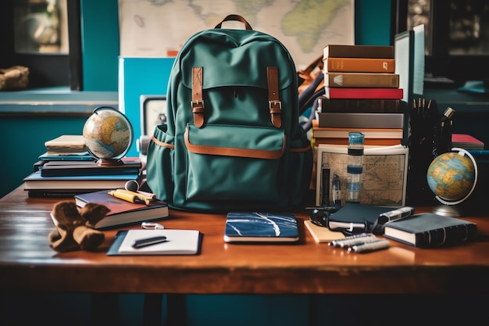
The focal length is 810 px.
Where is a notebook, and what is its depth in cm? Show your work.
Location: (158, 248)
Endpoints: (112, 244), (200, 241)
Size in pixels = sqrt((200 - 112)**2 + (244 - 241)**2) = 88 px
True size ~ 17.1 cm
Depth = focal length * true size / size in pixels = 810 * 17.1 / 88 = 157.4 cm
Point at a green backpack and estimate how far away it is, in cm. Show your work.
Location: (230, 126)
Endpoints: (226, 210), (238, 16)
Size in pixels = sqrt((238 - 226)**2 + (210 - 16)**2) = 194 px
True size ~ 42.4 cm
Depth = focal length * true size / size in pixels = 810 * 42.4 / 194 = 177.0 cm
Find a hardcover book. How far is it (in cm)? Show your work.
Location: (76, 182)
Endpoints: (24, 183), (138, 177)
Size in pixels = sqrt((138 - 24)**2 + (183 - 177)**2) = 114 px
True size ~ 26.5 cm
Depth = focal length * true size / size in pixels = 810 * 26.5 / 114 = 188.3 cm
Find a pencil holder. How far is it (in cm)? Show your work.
Location: (426, 147)
Endpoints: (416, 204), (433, 100)
Size in pixels = sqrt((433 - 416)**2 + (204 - 100)**2) = 105 px
True size ~ 24.4 cm
Depth = focal length * true size / size in pixels = 810 * 24.4 / 105 = 188.2 cm
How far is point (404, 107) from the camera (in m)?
1.899
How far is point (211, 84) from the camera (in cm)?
176.2
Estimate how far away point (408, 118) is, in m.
1.895
